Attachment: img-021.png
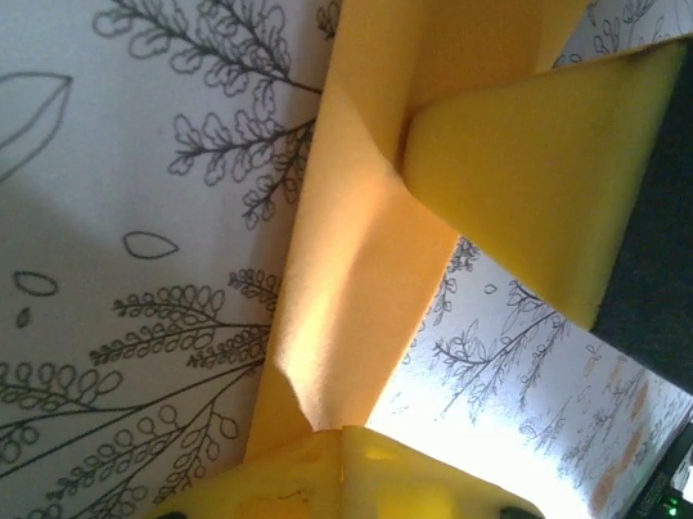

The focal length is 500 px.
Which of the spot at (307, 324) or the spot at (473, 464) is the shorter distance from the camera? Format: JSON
{"result": "spot at (307, 324)"}
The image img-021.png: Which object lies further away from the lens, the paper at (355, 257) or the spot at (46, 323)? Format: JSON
{"result": "paper at (355, 257)"}
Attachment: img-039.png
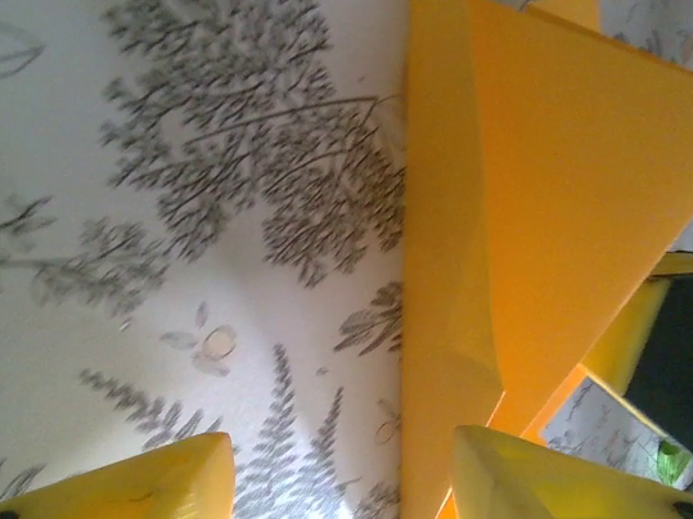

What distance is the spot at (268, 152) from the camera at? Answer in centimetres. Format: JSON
{"result_cm": 10.6}
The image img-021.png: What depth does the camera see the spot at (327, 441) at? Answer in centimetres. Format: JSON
{"result_cm": 8.3}
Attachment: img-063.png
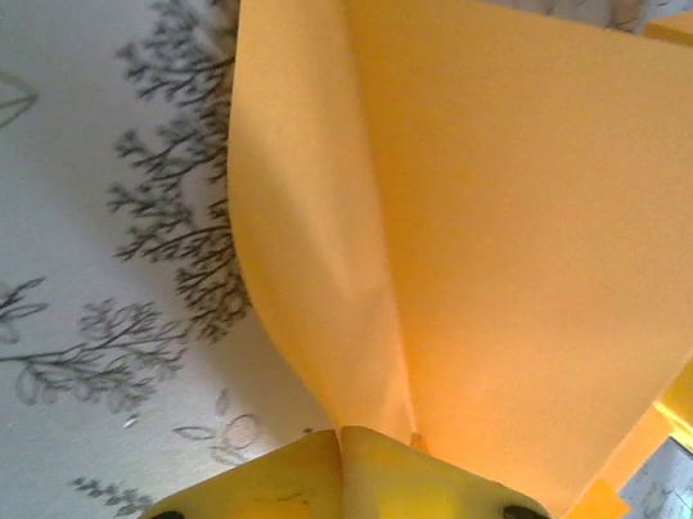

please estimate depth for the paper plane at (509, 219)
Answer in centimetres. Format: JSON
{"result_cm": 9.2}
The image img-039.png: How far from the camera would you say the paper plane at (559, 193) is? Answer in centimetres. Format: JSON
{"result_cm": 11.2}
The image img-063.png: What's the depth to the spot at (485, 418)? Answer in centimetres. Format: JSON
{"result_cm": 11.1}
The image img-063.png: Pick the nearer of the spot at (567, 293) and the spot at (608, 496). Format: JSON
{"result": "spot at (567, 293)"}
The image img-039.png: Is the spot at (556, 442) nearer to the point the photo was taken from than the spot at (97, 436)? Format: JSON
{"result": false}
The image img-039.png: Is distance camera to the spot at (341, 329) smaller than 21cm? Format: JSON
{"result": true}
